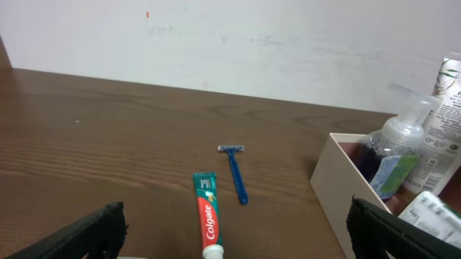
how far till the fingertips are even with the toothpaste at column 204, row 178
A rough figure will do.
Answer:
8 in
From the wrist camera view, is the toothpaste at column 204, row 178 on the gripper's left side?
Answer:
Yes
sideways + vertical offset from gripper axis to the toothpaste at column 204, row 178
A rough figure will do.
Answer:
Left: 2 in / down: 5 in
